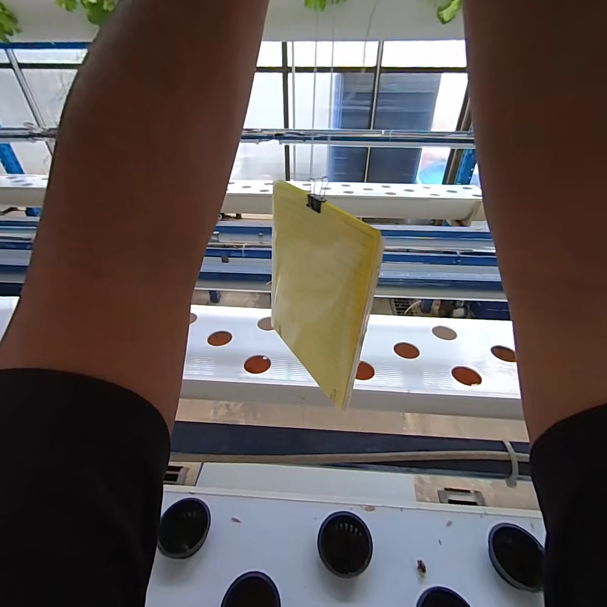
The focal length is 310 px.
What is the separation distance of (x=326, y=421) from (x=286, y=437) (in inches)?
62.64

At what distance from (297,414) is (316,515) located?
137.4cm

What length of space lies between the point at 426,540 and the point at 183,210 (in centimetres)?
58.6

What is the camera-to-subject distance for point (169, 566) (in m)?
0.46

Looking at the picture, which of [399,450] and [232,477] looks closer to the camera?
[399,450]

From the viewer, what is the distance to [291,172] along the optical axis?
2630 millimetres

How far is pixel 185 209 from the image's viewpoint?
15.5 centimetres

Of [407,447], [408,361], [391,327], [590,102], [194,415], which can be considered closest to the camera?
[590,102]

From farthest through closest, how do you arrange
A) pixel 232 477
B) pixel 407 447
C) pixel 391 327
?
1. pixel 391 327
2. pixel 232 477
3. pixel 407 447

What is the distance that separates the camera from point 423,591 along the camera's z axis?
430mm

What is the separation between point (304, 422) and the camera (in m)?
1.83

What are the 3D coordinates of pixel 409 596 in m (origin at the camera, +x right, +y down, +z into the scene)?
(0.145, 0.401, 0.428)

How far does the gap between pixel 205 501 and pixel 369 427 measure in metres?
1.45

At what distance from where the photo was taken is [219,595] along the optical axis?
0.43m

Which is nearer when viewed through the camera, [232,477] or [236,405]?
[232,477]

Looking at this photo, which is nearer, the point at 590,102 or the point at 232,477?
the point at 590,102

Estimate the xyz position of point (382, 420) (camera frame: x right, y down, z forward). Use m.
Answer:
(0.460, 0.682, 1.822)

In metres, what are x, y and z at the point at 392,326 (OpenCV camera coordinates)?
(0.248, 0.065, 0.875)

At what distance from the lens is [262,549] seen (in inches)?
19.13

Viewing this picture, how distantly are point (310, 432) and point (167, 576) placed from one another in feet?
1.13

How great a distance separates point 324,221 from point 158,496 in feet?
0.91

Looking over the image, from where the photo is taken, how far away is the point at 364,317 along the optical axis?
1.074 feet

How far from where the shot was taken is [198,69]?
14.4 centimetres
